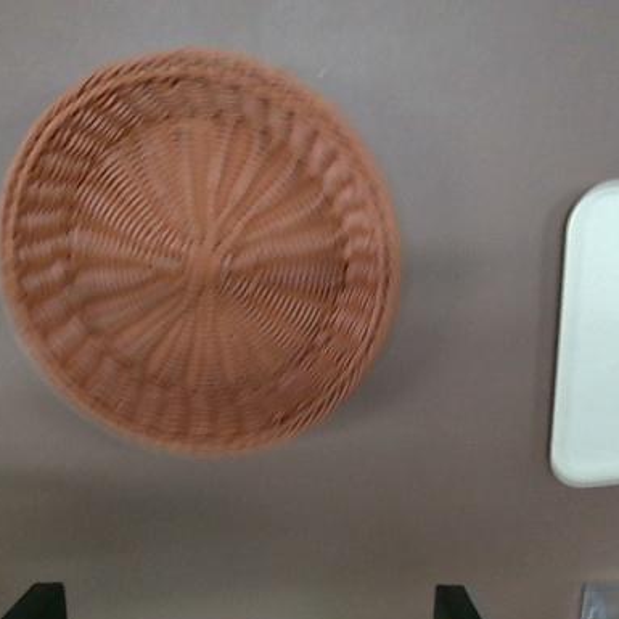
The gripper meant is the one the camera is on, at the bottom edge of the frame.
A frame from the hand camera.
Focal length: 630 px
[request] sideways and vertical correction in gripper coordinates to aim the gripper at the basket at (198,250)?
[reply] Left: 0.067 metres, up: 0.110 metres.
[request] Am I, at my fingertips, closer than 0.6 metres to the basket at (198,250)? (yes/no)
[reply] Yes.
